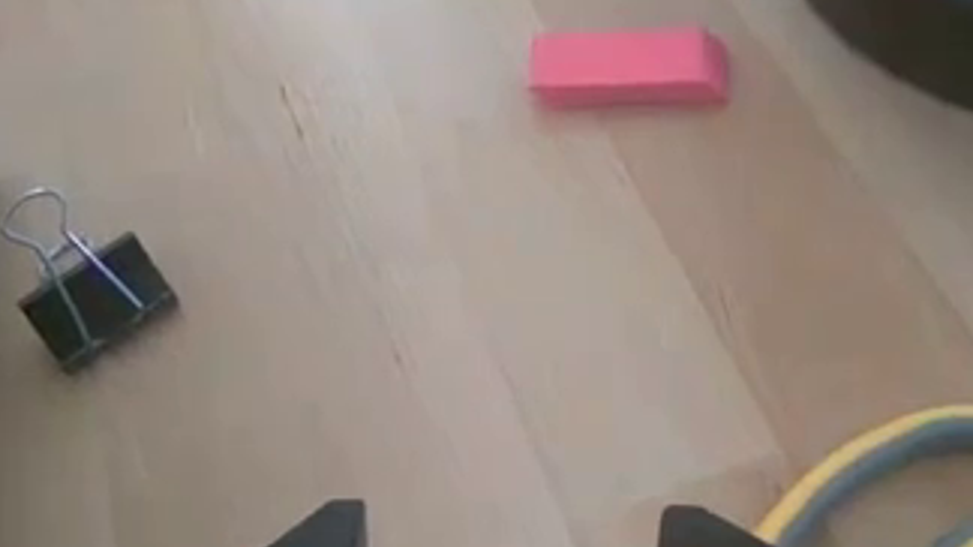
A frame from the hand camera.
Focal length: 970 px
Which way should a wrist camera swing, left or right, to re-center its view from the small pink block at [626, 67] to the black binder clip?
left
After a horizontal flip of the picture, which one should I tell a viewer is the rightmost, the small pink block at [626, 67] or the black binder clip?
the black binder clip
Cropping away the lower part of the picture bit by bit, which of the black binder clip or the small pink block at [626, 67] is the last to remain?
the small pink block
